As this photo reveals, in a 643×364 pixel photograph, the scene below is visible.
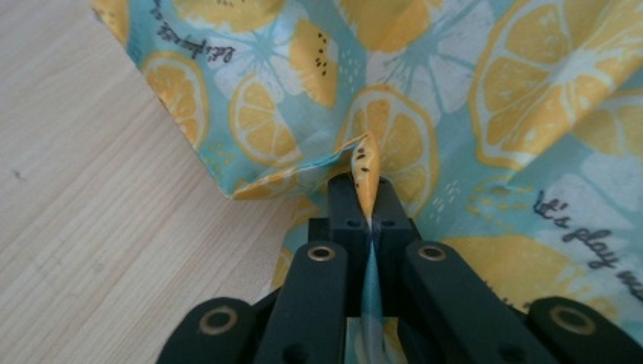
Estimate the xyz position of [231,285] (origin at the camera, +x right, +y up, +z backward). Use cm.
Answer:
(-4.1, -4.7, -14.9)

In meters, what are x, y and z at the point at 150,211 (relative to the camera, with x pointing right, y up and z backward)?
(-0.091, -0.016, -0.175)

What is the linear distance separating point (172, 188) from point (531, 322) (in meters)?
0.172

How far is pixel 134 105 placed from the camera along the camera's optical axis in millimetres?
217

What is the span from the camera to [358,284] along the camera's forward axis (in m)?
0.083

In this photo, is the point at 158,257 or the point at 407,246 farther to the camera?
the point at 158,257

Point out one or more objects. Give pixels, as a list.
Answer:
- cloth (455, 97)

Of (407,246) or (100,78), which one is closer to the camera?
(407,246)

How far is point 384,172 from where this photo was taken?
0.474 ft

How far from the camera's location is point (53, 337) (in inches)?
6.03

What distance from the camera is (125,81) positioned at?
0.230m

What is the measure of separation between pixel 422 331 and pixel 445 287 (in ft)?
0.044

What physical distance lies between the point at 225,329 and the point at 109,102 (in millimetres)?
225

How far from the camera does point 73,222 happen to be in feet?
0.596

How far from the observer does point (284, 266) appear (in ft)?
0.483

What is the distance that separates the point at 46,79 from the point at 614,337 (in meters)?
0.338

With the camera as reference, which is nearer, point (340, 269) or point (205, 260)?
point (340, 269)

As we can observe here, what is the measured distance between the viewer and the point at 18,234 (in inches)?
7.28
